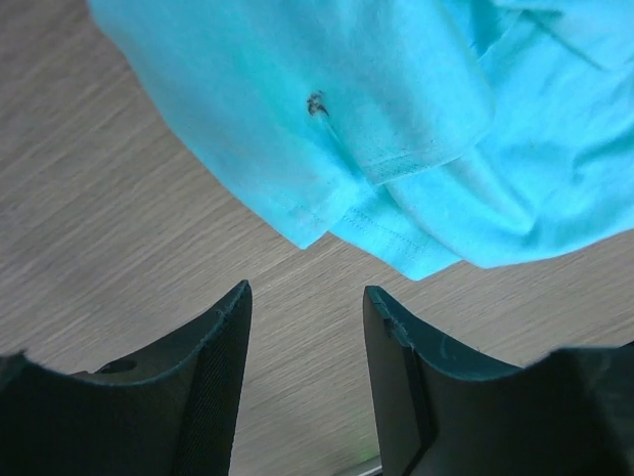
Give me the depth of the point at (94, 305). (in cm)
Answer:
I'd say 21.8 centimetres.
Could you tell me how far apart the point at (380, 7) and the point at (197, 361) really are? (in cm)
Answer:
Looks like 10.4 centimetres.
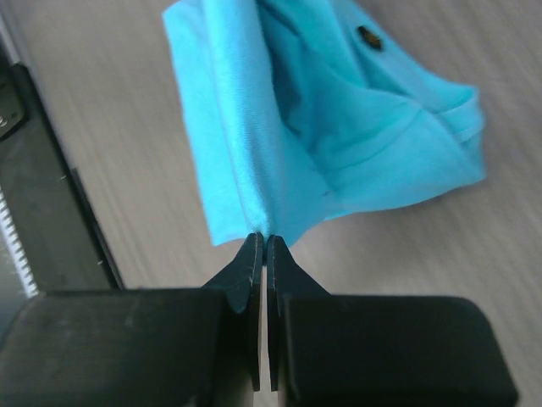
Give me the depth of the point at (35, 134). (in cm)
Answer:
I'd say 38.5 centimetres.
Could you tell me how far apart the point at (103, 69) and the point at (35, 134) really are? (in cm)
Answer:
Looks like 12.1 centimetres.
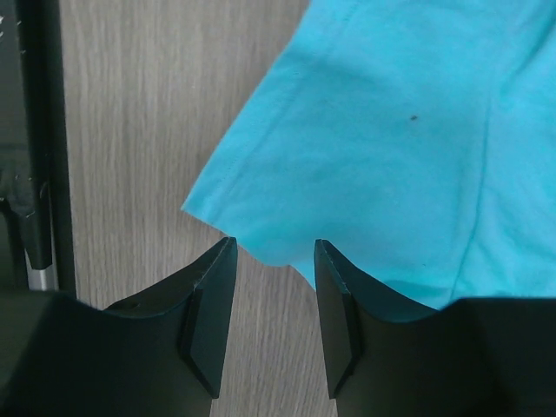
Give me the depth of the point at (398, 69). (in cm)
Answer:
I'd say 17.4 centimetres.
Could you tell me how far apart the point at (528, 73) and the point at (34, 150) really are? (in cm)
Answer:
Looks like 27.0 centimetres.
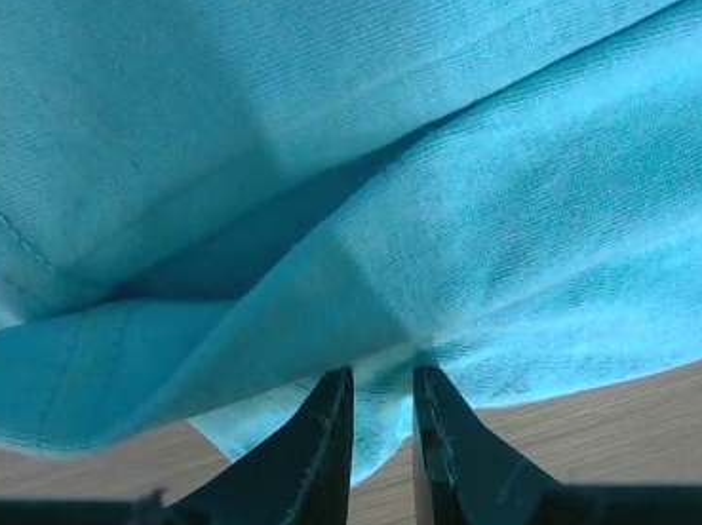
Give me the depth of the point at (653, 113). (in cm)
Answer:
I'd say 10.3 centimetres.
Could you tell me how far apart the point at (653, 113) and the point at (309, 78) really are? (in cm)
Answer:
Looks like 4.9 centimetres.
